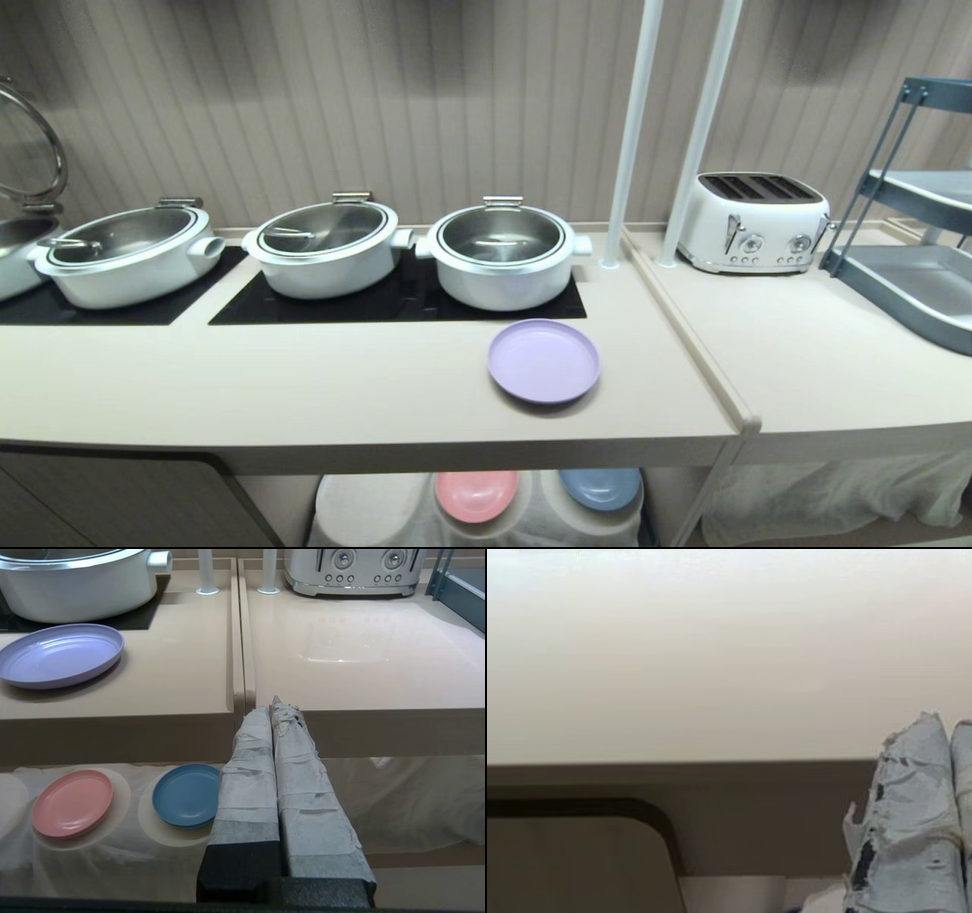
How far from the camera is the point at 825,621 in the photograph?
1.796 ft

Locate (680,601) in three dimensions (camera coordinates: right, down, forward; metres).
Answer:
(-0.031, -0.090, 0.592)

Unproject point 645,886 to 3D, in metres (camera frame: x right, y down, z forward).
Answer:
(-0.049, 0.095, 0.501)

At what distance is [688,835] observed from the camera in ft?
1.589

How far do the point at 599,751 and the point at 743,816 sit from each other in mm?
86

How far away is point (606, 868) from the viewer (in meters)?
0.496

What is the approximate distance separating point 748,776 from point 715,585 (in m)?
0.207

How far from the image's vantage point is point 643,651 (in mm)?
541

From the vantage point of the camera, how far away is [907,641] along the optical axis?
51.6cm

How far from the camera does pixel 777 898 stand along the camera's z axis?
0.853m

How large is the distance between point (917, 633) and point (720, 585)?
0.155 m

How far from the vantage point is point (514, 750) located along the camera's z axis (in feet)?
1.547

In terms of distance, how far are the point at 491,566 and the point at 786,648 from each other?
10.48 inches

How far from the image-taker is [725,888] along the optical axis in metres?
0.621

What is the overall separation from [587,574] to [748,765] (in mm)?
265

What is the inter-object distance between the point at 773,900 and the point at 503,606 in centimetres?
39.9

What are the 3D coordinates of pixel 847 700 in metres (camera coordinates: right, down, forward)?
(0.069, -0.018, 0.471)

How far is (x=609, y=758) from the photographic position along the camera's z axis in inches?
17.88

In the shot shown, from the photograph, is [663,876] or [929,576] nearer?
[663,876]
